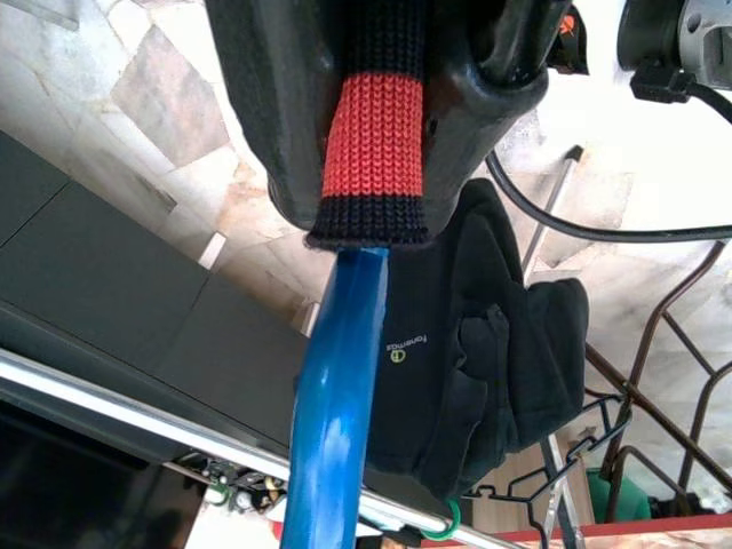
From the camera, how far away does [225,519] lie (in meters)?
1.349

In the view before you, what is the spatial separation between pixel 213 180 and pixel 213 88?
0.252 metres

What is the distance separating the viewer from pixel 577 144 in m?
1.024

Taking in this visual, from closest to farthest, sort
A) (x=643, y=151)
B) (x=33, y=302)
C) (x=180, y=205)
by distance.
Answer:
(x=33, y=302), (x=643, y=151), (x=180, y=205)

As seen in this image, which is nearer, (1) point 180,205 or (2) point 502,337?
(2) point 502,337

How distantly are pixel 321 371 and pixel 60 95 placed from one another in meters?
1.344

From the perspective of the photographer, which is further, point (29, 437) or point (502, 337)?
point (29, 437)

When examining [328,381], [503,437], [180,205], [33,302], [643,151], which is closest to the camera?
[328,381]

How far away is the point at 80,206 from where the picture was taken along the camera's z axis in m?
0.996

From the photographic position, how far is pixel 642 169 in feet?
3.427

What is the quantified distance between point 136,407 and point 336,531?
0.442 metres

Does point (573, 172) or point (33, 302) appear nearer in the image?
point (33, 302)

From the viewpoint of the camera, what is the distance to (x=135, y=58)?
100.8cm

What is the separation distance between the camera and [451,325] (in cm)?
75.5

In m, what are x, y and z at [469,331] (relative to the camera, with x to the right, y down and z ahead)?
(0.161, 0.078, 0.723)

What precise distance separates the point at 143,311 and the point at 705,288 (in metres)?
1.450

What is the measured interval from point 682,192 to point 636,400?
51.5cm

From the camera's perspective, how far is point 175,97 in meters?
1.057

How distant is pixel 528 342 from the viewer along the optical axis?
27.67 inches

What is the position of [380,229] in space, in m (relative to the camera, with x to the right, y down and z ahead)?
(0.002, -0.007, 0.060)

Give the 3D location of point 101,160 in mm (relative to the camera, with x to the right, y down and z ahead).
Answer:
(-709, -322, 1222)

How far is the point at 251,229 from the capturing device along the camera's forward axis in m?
1.311

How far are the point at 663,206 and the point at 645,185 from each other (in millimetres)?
84
